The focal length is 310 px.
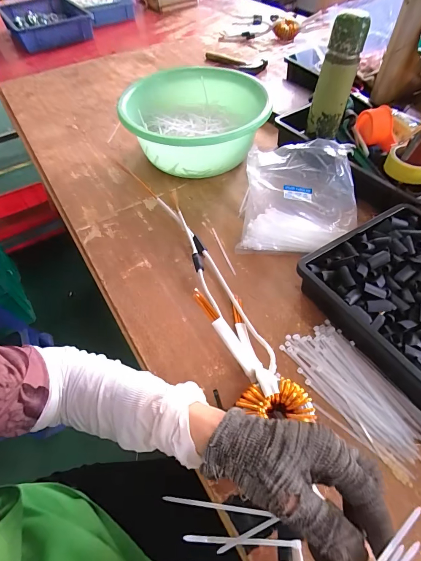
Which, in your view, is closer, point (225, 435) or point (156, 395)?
point (225, 435)

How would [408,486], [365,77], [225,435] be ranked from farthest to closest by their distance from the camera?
[365,77] → [408,486] → [225,435]

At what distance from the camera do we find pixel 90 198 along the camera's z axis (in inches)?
25.71

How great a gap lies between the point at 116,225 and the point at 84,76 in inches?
28.18

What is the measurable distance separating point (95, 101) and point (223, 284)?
2.384 feet

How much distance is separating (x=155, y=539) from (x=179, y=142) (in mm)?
631

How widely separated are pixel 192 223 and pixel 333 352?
346 millimetres

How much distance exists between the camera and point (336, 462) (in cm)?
21.7

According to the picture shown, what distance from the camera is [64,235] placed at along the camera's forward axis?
1527mm

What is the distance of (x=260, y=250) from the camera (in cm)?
55.0

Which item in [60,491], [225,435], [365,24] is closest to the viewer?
[225,435]

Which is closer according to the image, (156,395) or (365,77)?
(156,395)

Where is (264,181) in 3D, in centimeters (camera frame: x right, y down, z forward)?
(10.0, -18.4, 58.2)

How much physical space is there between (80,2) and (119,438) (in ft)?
5.48

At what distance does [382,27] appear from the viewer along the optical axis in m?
0.84

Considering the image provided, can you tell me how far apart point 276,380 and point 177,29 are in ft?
4.87

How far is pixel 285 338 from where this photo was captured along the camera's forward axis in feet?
1.48

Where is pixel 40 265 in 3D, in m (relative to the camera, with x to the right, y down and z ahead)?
(-0.805, -0.069, 1.486)

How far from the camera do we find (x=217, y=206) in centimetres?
63.1

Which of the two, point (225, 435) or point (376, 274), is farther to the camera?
point (376, 274)

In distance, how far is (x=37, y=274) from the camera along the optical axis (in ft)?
4.83

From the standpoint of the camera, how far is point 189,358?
0.44 meters

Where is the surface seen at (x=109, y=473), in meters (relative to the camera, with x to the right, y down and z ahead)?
(-0.161, 0.308, 0.501)
